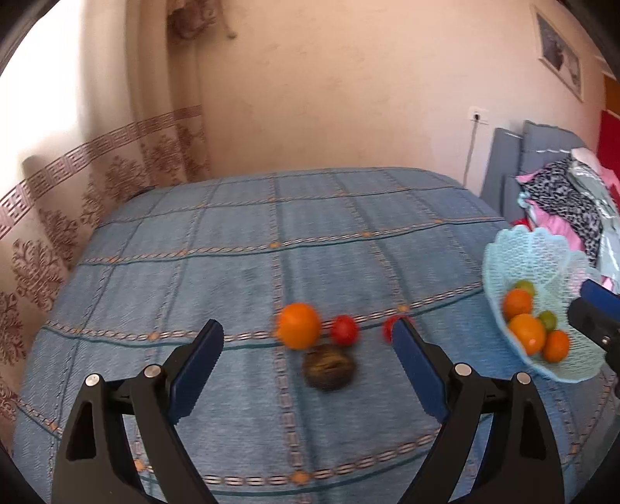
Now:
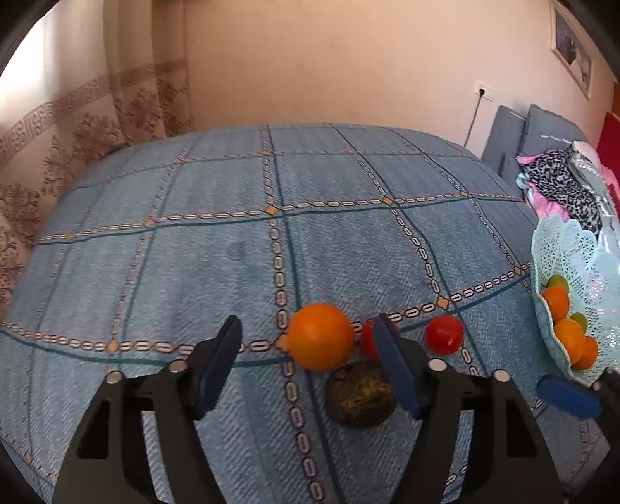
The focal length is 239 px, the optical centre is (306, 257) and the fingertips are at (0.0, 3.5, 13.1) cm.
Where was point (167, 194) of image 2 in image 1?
[195, 233]
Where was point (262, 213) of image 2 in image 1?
[267, 247]
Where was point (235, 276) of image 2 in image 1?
[247, 291]
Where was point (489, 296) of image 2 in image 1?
[450, 303]
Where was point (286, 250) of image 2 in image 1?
[283, 273]
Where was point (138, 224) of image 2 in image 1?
[172, 254]
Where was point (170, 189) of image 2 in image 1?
[196, 229]
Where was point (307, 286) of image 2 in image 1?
[297, 297]
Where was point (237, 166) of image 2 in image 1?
[249, 211]
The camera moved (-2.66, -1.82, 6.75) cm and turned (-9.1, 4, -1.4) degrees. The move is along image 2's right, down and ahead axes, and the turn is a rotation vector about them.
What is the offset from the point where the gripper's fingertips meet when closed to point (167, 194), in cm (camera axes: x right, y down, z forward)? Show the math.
Match in image 1: (195, 233)
Lens distortion: too large to triangulate
Depth by eye ≈ 22.3 cm
Right of the camera ≈ -15.2 cm
Down from the camera ≈ -6.9 cm
From the fingertips = (right, down, depth) − fingertips = (-15.2, -6.9, 22.3) − (0.0, 3.5, 13.1) = (-15.2, -10.4, 9.2) cm
Would closing now pinch that exact spot? no
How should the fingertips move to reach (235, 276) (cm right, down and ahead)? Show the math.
Match in image 1: (247, 291)
Lens distortion: small
Corrected for the turn = (247, 291) rotated by (9.1, -4, 1.4) degrees = (229, 251)
Parallax in y = 251 − 276 = -25 px
Pixels from centre = 251 − 257 = -6 px
Depth = (focal length × move down − pixels from centre × move ahead) ÷ parallax = (239 × (-1.82) − (-6) × 6.75) ÷ (-25) = (-434.98 − (-40.5)) ÷ (-25) = -394.48 ÷ (-25) = 15.8 cm
Right of the camera = (x − centre x) × depth ÷ focal length = (235 − 306) × 15.8 ÷ 239 = -4.7 cm
Down from the camera = (y − centre y) × depth ÷ focal length = (276 − 257) × 15.8 ÷ 239 = 1.3 cm
From the fingertips = (right, down, depth) − fingertips = (-4.7, 1.3, 15.8) − (0.0, 3.5, 13.1) = (-4.7, -2.2, 2.7) cm
Would closing now pinch that exact spot? no
